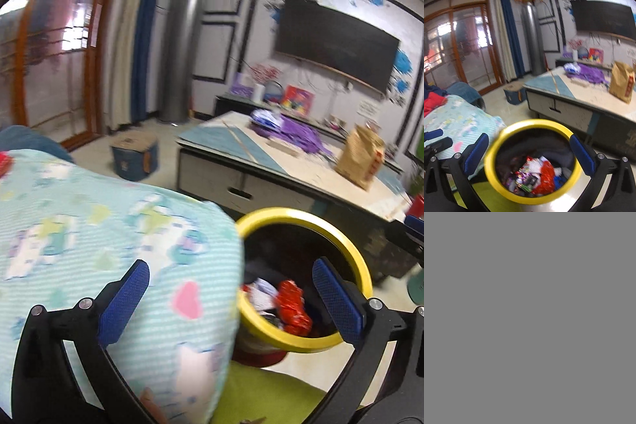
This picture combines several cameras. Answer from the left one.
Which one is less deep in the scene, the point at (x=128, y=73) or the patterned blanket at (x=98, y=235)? It's the patterned blanket at (x=98, y=235).
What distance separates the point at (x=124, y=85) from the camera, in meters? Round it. Roughly 1.51 meters from the viewpoint.
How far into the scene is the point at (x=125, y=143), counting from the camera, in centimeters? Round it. 116 centimeters, roughly.
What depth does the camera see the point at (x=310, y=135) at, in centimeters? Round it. About 96 centimeters.
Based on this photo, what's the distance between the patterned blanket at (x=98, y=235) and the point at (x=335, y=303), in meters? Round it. The distance is about 0.24 meters.
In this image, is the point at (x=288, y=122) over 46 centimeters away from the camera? Yep
